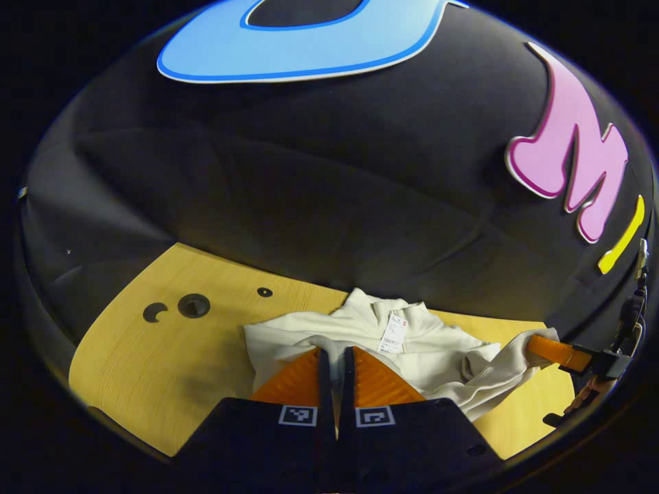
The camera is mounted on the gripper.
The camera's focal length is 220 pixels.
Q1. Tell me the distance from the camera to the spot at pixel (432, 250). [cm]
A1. 26.8 centimeters.

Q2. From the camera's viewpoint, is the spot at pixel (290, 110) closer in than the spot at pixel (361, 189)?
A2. yep

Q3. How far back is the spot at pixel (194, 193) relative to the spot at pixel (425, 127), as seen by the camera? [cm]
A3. Around 9.0 centimeters, I think.

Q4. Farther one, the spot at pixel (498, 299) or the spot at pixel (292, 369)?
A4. The spot at pixel (498, 299) is further.

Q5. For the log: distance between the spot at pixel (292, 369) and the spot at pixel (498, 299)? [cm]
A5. It's about 43.0 centimeters.

